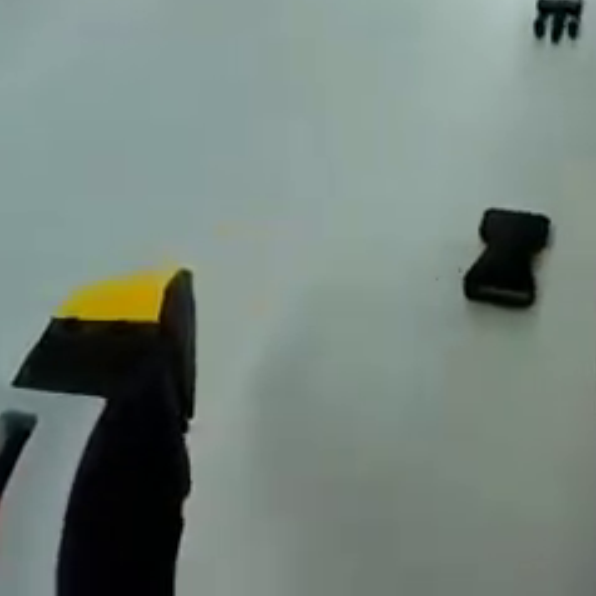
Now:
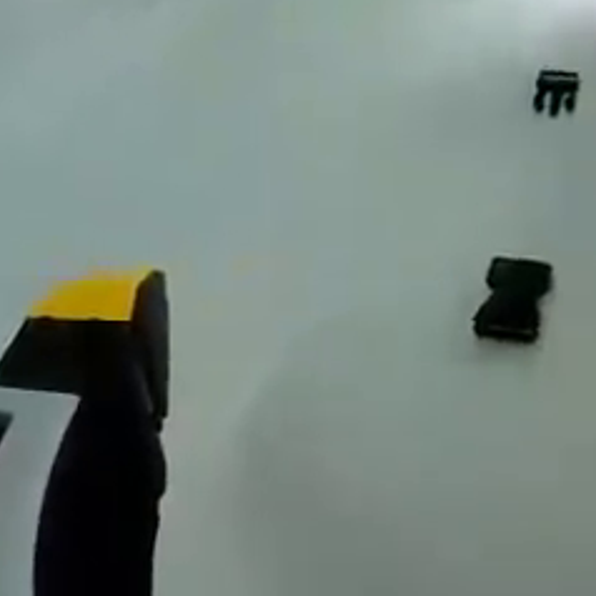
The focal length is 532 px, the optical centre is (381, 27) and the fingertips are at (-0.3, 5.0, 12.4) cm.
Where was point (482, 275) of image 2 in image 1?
[476, 226]
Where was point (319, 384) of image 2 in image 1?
[309, 354]
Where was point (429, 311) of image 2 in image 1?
[423, 271]
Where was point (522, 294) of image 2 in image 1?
[517, 250]
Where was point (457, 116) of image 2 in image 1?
[456, 50]
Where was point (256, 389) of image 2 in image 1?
[250, 364]
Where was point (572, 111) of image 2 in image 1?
[575, 38]
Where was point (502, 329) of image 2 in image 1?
[496, 291]
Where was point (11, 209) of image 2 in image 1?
[14, 186]
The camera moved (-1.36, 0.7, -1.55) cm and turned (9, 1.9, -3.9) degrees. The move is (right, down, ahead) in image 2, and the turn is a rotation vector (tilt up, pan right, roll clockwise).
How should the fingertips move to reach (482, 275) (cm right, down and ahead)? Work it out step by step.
Match in image 1: (476, 226)
Lens distortion: too large to triangulate
Depth by eye ≈ 16.1 cm
Right of the camera ≈ 3.4 cm
Down from the camera ≈ 8.2 cm
Offset = (right, down, depth) − fingertips = (3.4, 8.2, 16.1) − (-0.3, 5.0, 12.4) = (3.7, 3.2, 3.7) cm
If I closed now, would that point be between the fingertips? no
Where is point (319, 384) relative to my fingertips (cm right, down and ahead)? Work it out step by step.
Match in image 1: (309, 354)
Lens distortion: too large to triangulate
Depth by eye ≈ 13.2 cm
Right of the camera ≈ -1.9 cm
Down from the camera ≈ 10.6 cm
Offset = (right, down, depth) − fingertips = (-1.9, 10.6, 13.2) − (-0.3, 5.0, 12.4) = (-1.6, 5.6, 0.8) cm
If I closed now, would that point be between the fingertips? no
